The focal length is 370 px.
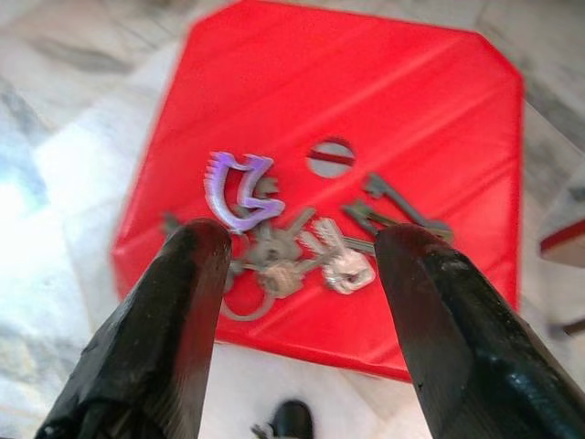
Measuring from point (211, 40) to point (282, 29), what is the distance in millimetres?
57

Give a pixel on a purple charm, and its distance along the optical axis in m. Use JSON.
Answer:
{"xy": [240, 194], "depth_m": 0.246}

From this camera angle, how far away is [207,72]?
0.28 meters

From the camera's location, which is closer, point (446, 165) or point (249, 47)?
point (446, 165)

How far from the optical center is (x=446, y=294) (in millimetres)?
65

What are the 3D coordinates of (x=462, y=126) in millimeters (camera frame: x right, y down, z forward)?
(124, -62, 259)

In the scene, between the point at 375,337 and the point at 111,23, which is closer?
the point at 375,337

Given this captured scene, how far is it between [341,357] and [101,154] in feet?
2.35

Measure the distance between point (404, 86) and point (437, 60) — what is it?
0.03 m

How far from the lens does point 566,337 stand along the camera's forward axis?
64.3 centimetres

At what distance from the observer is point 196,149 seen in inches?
10.38

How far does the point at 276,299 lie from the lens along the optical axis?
230 millimetres

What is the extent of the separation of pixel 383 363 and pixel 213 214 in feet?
0.47

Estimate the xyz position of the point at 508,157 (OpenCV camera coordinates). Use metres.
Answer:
(0.153, -0.039, 0.251)

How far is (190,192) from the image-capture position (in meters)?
0.25

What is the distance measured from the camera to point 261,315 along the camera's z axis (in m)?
0.23

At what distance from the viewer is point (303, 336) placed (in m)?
0.23

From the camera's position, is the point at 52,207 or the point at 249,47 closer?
the point at 249,47
